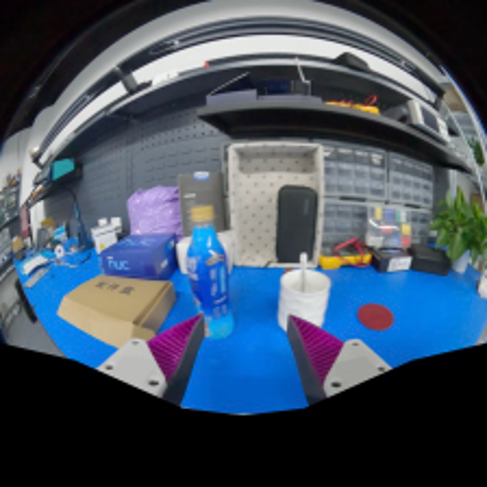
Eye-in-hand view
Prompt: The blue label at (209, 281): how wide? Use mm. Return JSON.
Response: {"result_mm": 52}

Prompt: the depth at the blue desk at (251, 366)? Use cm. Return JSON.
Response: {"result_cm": 23.6}

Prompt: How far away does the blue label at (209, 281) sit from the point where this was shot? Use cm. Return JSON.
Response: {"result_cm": 25.5}

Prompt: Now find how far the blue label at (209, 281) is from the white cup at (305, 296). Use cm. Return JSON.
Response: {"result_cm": 13.9}

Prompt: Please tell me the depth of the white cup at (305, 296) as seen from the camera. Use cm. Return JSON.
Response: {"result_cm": 25.9}

